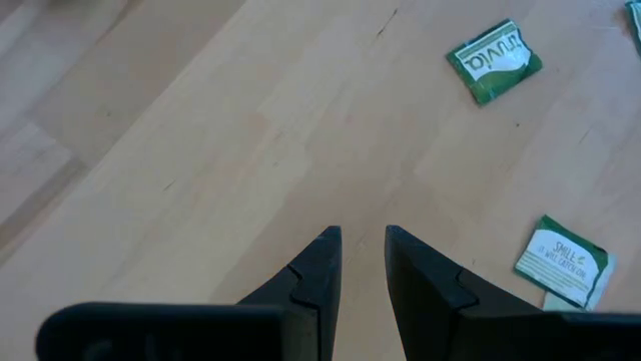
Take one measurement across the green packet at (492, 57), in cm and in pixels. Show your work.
True span: about 3.8 cm
Opposite edges: (479, 36), (511, 87)
Span in the image = sqrt((511 - 479)^2 + (87 - 36)^2) = 60 px
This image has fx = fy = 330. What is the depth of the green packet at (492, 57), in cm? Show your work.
Distance from the camera = focal length * true span / span in the image = 330 * 3.8 / 60 = 20.9 cm
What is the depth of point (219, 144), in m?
0.18
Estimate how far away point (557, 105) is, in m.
0.20
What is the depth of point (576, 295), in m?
0.19
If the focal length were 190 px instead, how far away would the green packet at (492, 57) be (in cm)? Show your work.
Distance from the camera = focal length * true span / span in the image = 190 * 3.8 / 60 = 12.0 cm
